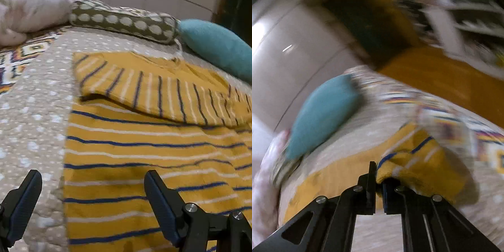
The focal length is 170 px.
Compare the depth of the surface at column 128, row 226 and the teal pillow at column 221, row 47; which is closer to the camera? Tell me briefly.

The nearer one is the surface at column 128, row 226.

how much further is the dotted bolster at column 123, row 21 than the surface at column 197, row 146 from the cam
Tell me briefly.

The dotted bolster at column 123, row 21 is 29.7 cm farther back.

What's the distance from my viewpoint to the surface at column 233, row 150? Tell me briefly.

Roughly 25.6 cm.

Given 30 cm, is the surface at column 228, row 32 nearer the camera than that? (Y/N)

N

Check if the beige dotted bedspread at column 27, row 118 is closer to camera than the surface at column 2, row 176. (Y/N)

N

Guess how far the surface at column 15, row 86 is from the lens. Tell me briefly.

That's 26.7 cm.

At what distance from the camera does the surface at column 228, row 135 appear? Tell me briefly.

Close to 27.8 cm.

